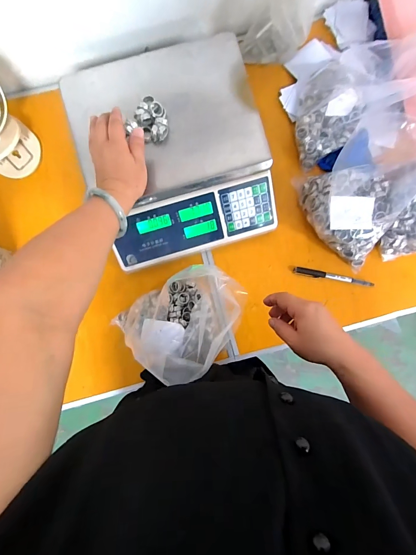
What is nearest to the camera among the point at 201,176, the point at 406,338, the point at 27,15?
the point at 201,176

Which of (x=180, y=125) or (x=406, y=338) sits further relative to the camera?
(x=406, y=338)

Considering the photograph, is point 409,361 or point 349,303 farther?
point 409,361

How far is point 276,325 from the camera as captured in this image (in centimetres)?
39.9

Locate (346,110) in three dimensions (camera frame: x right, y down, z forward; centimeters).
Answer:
(25.0, -30.0, 52.8)

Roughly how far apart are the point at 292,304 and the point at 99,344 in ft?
1.233

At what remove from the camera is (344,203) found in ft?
1.599

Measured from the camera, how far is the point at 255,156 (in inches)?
17.93

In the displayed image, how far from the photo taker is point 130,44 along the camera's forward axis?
0.556 meters

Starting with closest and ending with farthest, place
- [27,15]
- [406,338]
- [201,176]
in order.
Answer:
[201,176] < [27,15] < [406,338]

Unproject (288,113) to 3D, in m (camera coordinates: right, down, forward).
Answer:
(0.151, -0.310, 0.553)

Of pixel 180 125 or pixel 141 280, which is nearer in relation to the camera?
pixel 180 125

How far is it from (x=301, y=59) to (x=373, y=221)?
0.334 m

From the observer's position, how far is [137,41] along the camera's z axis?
0.555 metres

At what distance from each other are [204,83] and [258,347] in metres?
0.450

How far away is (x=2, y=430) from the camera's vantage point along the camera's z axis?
155 millimetres

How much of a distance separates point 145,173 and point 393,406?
0.410 meters

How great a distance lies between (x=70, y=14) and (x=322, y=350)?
694mm

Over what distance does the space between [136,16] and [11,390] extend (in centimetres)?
65.4

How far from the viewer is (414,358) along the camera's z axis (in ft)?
4.141

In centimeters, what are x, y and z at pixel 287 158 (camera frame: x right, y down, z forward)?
(15.1, -22.5, 55.6)

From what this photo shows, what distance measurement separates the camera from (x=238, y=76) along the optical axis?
45.6 cm

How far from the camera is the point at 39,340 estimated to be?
219 millimetres
